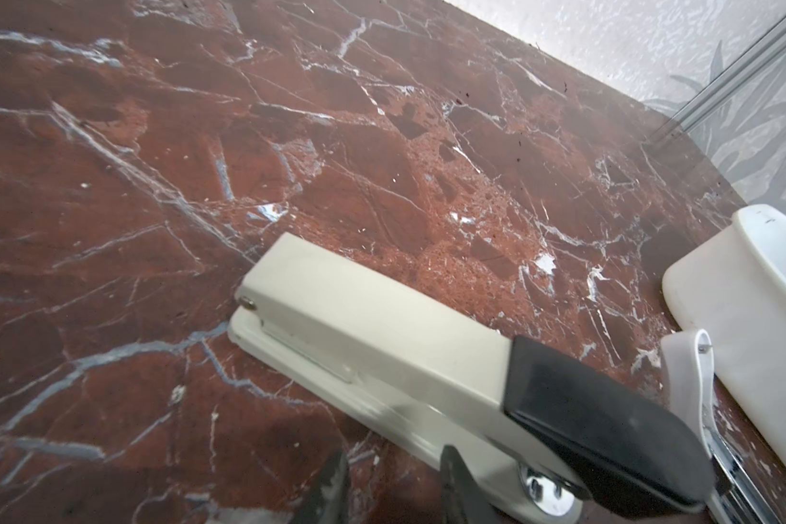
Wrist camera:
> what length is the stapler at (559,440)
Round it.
13 cm
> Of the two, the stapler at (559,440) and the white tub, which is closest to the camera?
the stapler
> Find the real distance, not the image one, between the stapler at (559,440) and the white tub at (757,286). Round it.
22 cm
